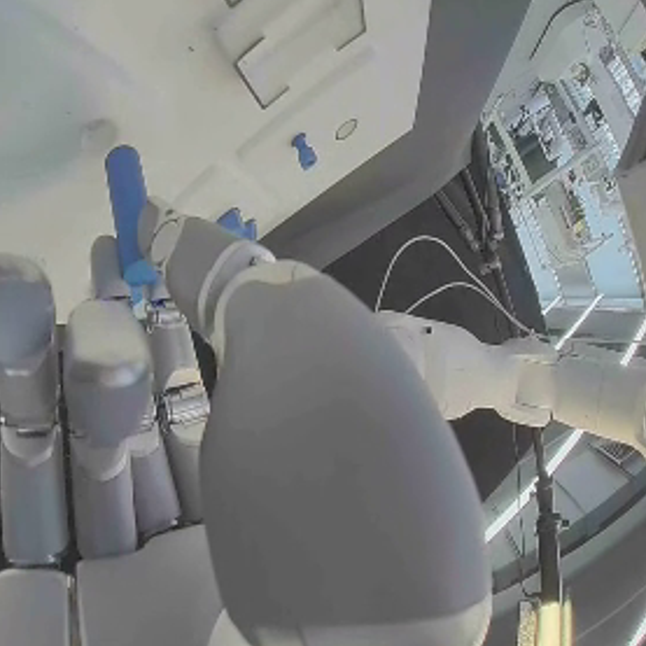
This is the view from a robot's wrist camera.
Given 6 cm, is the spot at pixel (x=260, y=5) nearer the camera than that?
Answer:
No
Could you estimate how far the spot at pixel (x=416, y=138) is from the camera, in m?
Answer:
0.387 m
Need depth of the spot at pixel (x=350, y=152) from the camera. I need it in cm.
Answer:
31.0 cm
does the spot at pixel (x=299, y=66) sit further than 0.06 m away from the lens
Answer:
Yes
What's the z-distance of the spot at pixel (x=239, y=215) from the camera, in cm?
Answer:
26.3 cm
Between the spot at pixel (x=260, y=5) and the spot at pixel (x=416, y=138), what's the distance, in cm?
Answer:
32.6 cm
